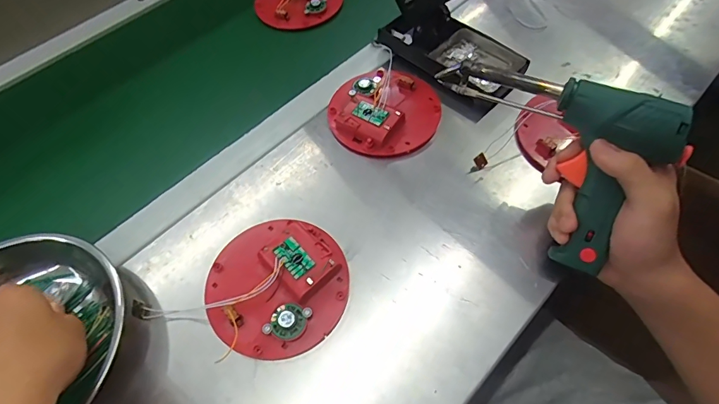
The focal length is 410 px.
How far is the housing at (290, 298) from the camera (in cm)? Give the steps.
Endpoints: (204, 292), (349, 291)
True span ~ 12.5 cm
Span in pixels = sqrt((349 - 204)**2 + (292 - 291)**2) = 145 px
Depth = focal length * true span / span in pixels = 410 * 12.5 / 145 = 35.3 cm
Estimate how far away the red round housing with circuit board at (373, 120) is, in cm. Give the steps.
Endpoints: (326, 113), (441, 113)
True span ~ 12.5 cm
Span in pixels = 441 - 326 = 115 px
Depth = focal length * true span / span in pixels = 410 * 12.5 / 115 = 44.6 cm
